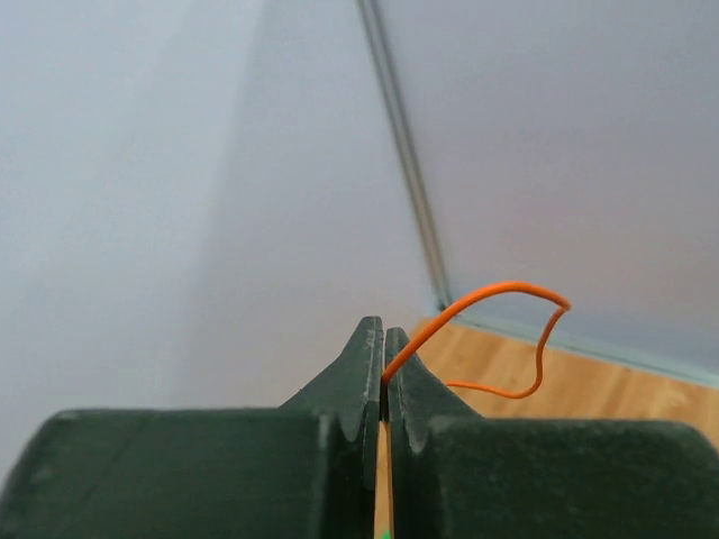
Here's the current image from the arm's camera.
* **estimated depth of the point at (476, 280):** 107 cm
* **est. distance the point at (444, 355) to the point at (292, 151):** 52 cm
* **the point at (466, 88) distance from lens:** 83 cm
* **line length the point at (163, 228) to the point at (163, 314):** 12 cm
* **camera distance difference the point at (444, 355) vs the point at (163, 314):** 34 cm
